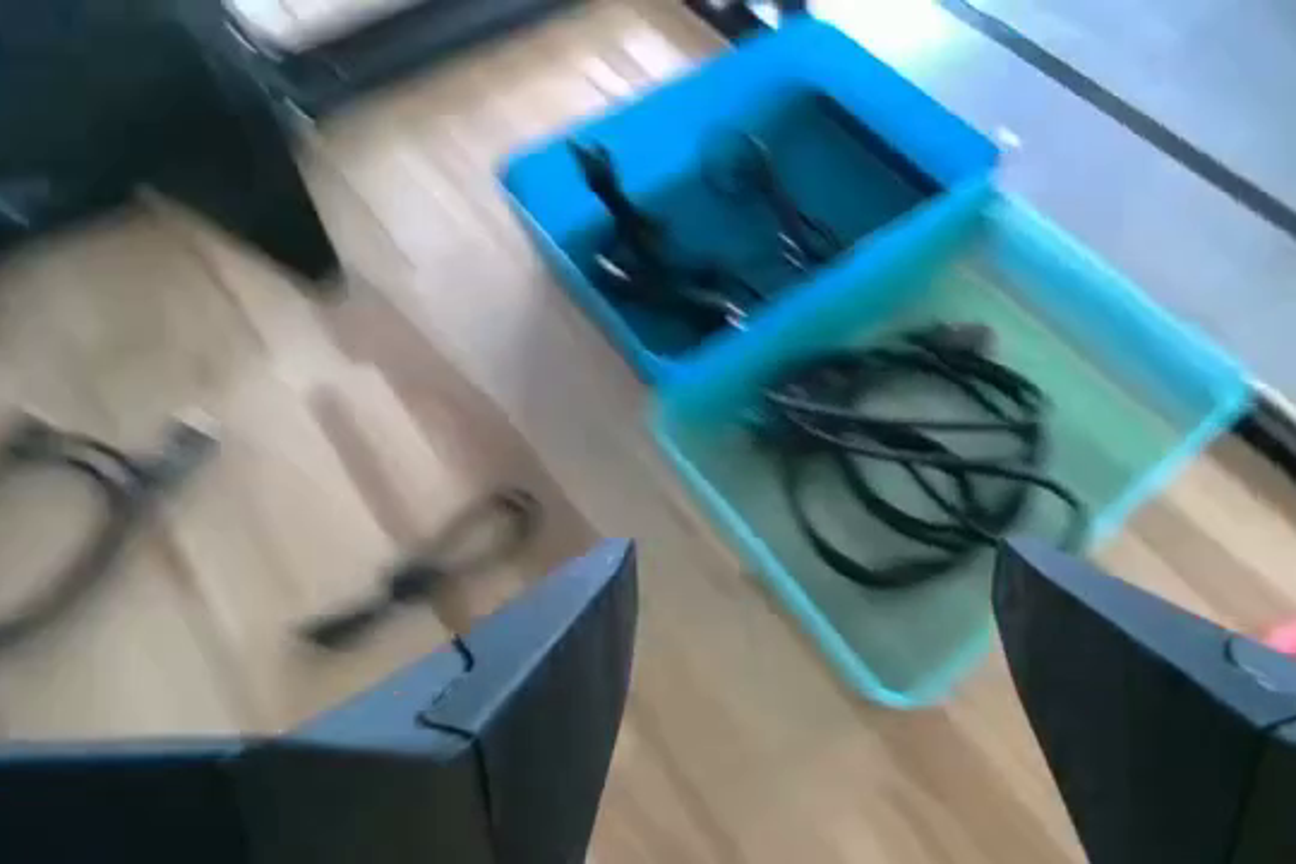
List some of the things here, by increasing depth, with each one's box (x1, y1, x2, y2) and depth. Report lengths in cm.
black cable: [300, 490, 540, 648]; 41.2 cm
black cable: [756, 324, 1087, 588]; 42.1 cm
blue plastic bin: [650, 197, 1250, 708]; 45.3 cm
black cable: [569, 132, 845, 336]; 49.5 cm
blue plastic bin: [502, 19, 996, 379]; 52.1 cm

